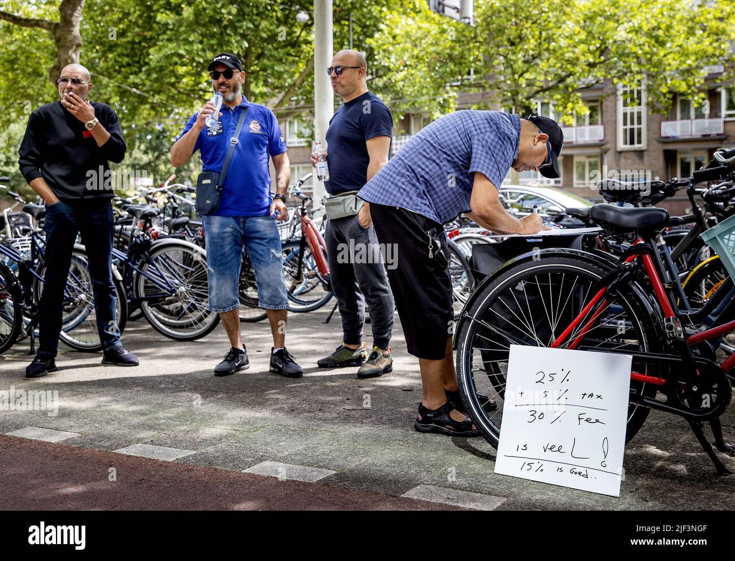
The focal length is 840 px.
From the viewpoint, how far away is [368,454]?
3.98 m

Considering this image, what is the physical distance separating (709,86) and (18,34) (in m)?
32.1

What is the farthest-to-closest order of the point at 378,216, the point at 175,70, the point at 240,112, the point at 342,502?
the point at 175,70, the point at 240,112, the point at 378,216, the point at 342,502

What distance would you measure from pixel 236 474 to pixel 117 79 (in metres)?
24.4

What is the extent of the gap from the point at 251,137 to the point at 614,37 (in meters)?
23.3

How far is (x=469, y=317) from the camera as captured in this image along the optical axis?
390cm

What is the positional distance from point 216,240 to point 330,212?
0.83 metres

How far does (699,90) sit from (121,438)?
4762 centimetres

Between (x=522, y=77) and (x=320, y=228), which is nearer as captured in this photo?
(x=320, y=228)

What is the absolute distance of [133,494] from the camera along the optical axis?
348 cm

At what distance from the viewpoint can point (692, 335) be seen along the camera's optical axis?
12.4 ft

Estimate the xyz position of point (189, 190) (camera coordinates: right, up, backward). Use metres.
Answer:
(-2.08, 1.06, -9.80)

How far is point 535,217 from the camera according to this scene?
13.3 feet

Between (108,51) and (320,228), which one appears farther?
(108,51)

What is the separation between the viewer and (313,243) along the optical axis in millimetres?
8734

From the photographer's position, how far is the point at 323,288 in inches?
375

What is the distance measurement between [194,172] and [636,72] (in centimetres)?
3441

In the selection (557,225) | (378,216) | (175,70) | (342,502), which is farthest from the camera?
(175,70)

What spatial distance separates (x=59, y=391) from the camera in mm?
5551

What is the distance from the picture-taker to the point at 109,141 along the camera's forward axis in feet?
20.0

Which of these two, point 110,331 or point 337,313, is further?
point 337,313

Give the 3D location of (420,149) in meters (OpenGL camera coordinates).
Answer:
(0.26, 0.64, -4.13)

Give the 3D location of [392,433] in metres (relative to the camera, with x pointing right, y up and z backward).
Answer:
(0.13, -0.80, -4.36)
